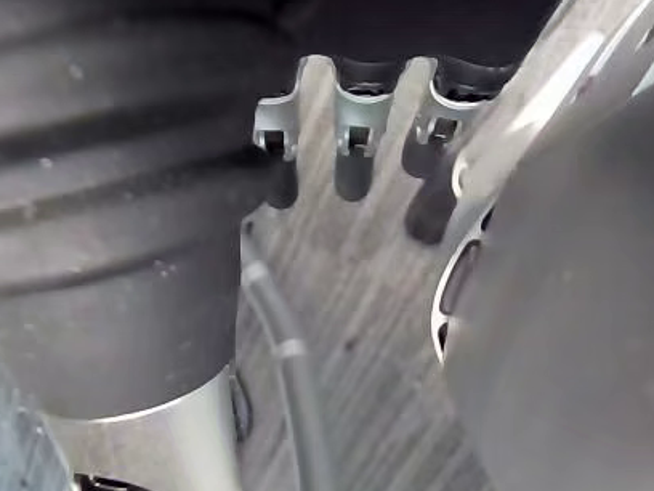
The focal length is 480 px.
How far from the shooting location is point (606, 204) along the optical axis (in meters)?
0.124

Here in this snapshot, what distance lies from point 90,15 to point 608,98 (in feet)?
0.532

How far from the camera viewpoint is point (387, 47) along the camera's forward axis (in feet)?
0.275

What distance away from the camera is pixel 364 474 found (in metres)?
0.689

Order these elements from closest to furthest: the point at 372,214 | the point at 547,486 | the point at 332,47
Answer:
the point at 332,47
the point at 547,486
the point at 372,214

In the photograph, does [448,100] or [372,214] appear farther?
[372,214]

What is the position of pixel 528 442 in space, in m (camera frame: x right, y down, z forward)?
(0.054, 0.053, 0.127)

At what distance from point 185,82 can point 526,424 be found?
0.125 m

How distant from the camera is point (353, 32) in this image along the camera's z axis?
79 mm

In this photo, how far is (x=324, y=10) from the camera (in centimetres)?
7.3

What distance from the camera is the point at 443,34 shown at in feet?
0.270

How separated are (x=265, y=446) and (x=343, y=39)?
73.1 centimetres

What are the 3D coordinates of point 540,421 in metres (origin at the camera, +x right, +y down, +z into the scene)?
(0.055, 0.046, 0.123)

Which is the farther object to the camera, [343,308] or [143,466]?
[343,308]

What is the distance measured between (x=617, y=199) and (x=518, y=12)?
64mm

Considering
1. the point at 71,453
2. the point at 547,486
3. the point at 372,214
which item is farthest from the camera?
the point at 372,214

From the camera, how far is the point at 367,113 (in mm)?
146

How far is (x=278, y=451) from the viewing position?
0.713 m

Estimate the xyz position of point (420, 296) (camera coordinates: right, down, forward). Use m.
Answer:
(0.122, 0.067, 0.632)

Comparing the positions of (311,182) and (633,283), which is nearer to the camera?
(633,283)

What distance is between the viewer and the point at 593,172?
0.444 feet

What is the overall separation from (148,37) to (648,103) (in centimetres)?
13.2
